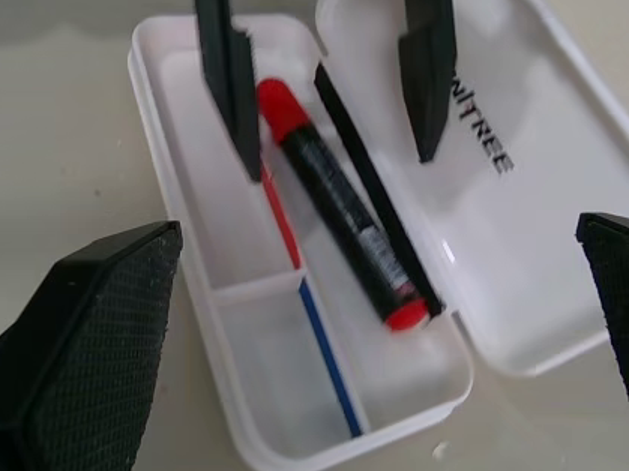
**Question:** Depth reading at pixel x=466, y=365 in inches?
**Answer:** roughly 8.7 in

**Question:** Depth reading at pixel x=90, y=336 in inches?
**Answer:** roughly 2.7 in

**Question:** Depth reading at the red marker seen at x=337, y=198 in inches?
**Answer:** roughly 9.4 in

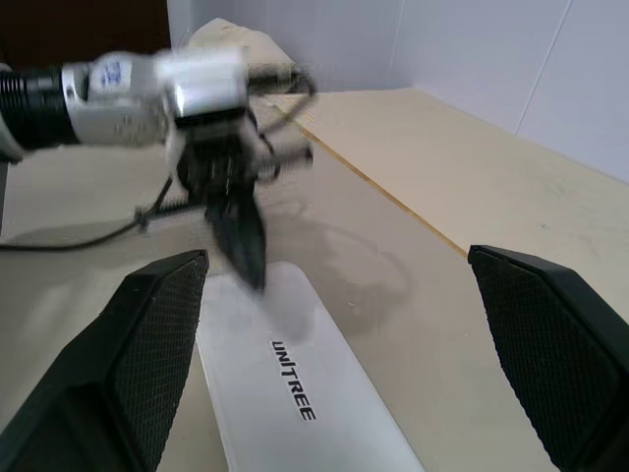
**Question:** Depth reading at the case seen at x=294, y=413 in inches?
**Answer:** roughly 8.8 in

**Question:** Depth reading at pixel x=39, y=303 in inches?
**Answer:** roughly 10.9 in

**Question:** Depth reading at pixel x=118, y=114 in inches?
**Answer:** roughly 10.8 in

